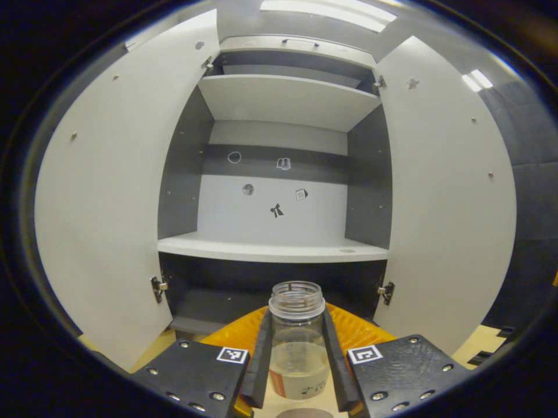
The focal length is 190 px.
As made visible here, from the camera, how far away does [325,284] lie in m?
0.612

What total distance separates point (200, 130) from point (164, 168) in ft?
0.843

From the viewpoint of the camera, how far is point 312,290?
0.122 m

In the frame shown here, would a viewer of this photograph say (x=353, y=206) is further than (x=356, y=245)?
Yes

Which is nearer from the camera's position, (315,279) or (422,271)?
(422,271)

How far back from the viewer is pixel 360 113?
496 millimetres

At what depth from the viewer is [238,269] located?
581 mm

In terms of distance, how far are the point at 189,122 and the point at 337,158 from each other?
0.534 meters

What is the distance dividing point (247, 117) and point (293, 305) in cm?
69.4

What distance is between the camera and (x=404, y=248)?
0.304 m

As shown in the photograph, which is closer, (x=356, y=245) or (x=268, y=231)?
(x=356, y=245)

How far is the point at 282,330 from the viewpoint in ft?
0.312

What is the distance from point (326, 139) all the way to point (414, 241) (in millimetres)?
547

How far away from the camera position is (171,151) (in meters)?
0.352

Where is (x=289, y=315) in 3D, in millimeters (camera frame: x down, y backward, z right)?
(77, -100, 5)

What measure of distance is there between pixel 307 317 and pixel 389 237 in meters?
0.367

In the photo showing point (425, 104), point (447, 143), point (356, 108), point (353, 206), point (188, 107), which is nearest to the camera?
point (447, 143)

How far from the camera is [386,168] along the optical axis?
16.02 inches

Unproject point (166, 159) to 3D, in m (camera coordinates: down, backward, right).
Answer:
(-0.121, -0.335, -0.245)

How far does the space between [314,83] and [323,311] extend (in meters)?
0.545

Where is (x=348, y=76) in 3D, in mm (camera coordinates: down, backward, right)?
(-548, -470, 231)

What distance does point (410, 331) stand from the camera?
8.26 inches

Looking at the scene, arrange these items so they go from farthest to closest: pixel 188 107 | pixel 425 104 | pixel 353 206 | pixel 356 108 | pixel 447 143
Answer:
pixel 353 206
pixel 356 108
pixel 188 107
pixel 425 104
pixel 447 143
